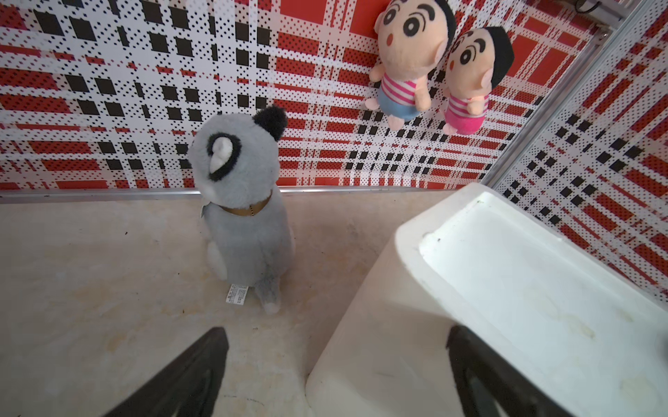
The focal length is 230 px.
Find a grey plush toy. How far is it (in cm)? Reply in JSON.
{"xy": [233, 154], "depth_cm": 24.6}
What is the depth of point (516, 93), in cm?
59.9
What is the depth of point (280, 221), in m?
0.349
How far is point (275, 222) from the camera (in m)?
0.341
